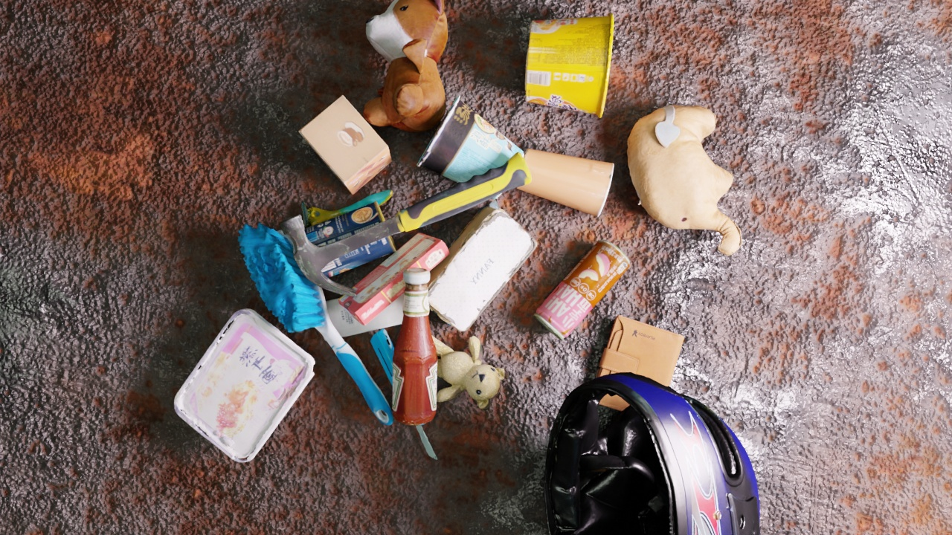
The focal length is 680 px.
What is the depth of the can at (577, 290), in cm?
95.9
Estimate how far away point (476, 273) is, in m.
0.913
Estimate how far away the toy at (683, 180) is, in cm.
96.2
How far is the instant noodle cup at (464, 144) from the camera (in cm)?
94.1
